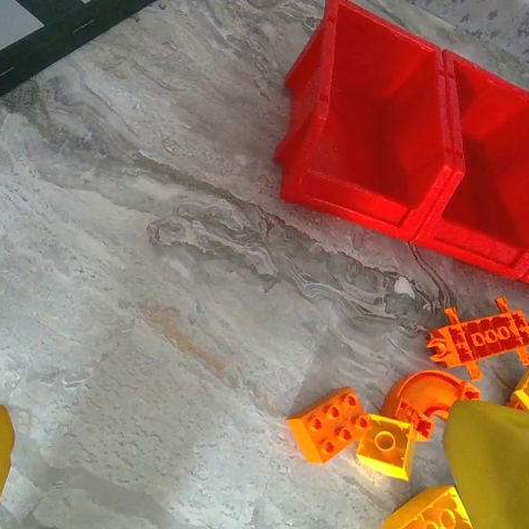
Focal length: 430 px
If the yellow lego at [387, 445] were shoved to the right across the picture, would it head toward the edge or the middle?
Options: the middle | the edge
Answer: the edge
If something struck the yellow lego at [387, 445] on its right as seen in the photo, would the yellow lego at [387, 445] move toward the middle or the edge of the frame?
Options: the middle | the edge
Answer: the middle
